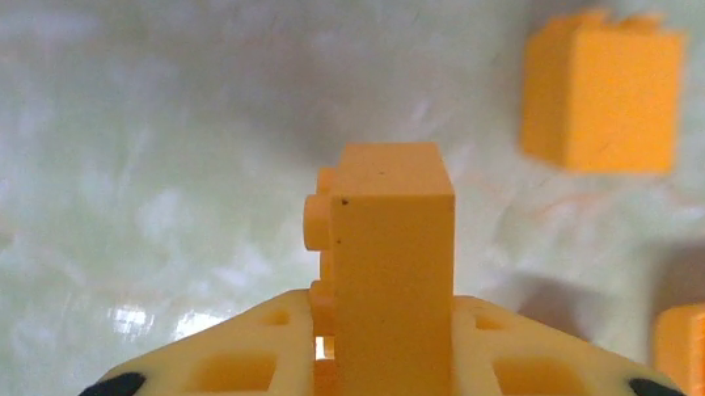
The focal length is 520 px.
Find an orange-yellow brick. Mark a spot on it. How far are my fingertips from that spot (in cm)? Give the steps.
Where the fingertips would meet: at (383, 291), depth: about 9.5 cm
Orange-yellow brick: at (600, 79), depth: about 13.4 cm
Forward = object depth - fingertip depth = 13.4 - 9.5 = 3.9 cm
Right of the fingertips: about 5.7 cm
Down from the fingertips: about -4.3 cm
Straight-line distance = sqrt(forward^2 + right^2 + down^2) = sqrt(3.9^2 + 5.7^2 + (-4.3)^2) = 8.1 cm
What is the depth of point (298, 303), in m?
0.09
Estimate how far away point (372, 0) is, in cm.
15.5
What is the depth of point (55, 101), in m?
0.15
